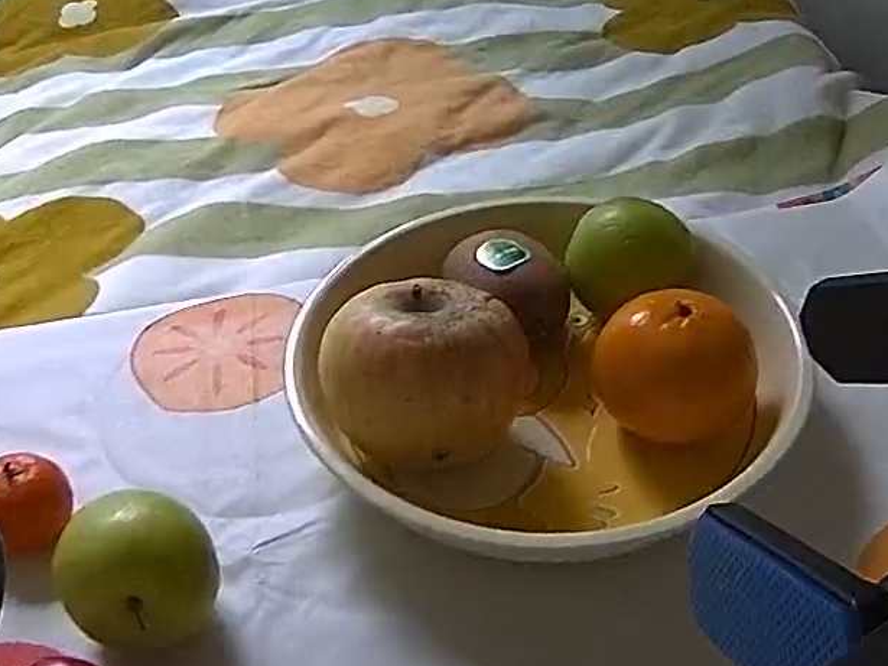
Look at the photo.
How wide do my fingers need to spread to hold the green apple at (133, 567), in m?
approx. 0.054 metres
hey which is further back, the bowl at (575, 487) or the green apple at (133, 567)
the bowl
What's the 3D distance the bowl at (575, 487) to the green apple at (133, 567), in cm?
approx. 15.9 centimetres
